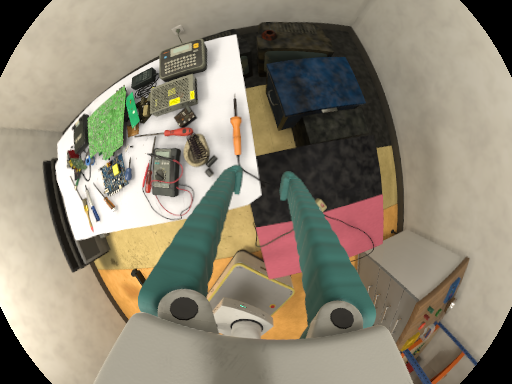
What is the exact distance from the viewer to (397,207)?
125.0cm

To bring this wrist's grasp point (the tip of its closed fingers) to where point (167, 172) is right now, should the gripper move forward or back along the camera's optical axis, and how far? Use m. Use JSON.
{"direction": "forward", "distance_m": 0.165}

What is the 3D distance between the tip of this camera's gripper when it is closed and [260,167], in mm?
457

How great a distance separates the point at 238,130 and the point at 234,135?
19 millimetres

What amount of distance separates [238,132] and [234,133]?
0.038ft

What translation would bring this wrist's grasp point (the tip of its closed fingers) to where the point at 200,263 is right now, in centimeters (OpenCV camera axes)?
(-3.6, 5.2, -23.1)

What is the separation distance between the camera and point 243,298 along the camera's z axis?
42.93 inches

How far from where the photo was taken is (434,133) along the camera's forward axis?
2.124 feet

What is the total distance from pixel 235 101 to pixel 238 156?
16.8 cm

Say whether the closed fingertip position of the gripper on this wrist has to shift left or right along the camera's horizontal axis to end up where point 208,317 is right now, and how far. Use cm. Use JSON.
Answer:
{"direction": "left", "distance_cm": 2.4}

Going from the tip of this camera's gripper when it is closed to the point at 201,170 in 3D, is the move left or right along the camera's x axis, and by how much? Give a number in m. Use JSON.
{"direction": "left", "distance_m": 0.178}

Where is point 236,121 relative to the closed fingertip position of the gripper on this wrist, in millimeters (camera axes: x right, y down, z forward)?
(-65, -180, 143)

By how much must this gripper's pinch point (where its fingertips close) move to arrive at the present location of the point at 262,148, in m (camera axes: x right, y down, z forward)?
(0.038, -0.302, 0.913)

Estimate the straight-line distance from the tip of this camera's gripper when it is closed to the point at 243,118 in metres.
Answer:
0.269

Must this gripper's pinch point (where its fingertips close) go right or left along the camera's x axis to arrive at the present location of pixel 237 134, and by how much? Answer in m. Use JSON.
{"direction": "left", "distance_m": 0.062}

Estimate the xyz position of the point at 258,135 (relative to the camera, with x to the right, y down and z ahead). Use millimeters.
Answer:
(18, -418, 1202)

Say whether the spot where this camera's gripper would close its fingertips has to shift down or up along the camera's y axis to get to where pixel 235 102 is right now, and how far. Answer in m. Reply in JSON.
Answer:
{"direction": "up", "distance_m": 0.246}

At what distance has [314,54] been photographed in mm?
791

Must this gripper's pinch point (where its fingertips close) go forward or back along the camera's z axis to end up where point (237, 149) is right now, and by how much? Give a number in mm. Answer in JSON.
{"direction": "forward", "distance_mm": 159}

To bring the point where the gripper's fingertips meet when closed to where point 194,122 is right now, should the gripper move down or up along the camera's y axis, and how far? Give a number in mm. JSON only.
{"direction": "up", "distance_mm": 201}
